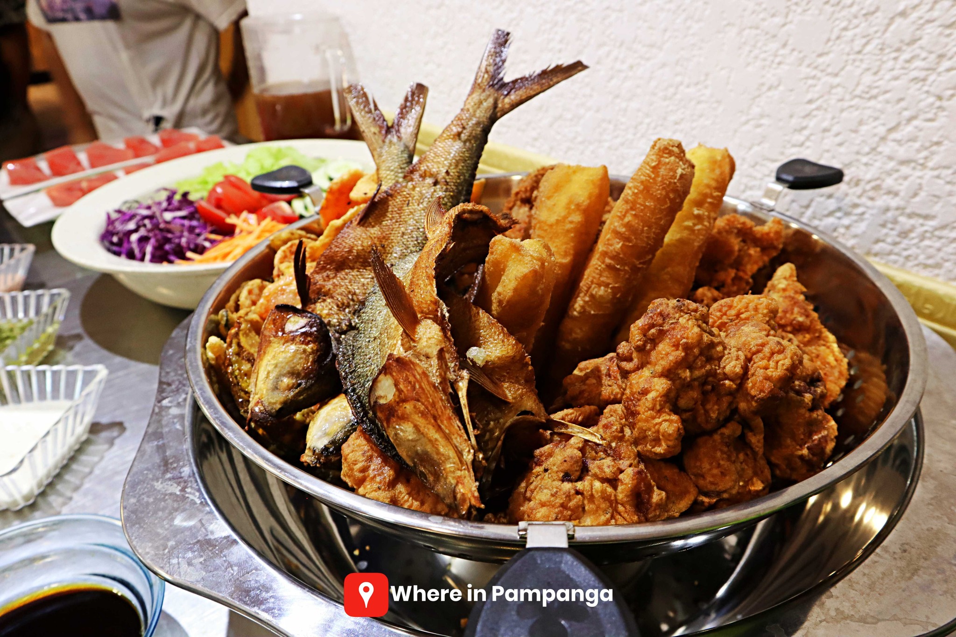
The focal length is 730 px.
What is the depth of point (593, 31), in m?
0.570
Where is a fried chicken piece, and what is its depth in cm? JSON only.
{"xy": [600, 481], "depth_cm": 29.1}
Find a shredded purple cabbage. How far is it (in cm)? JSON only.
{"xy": [157, 229], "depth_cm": 64.5}
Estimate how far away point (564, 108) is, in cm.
61.7
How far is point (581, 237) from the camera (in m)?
0.372
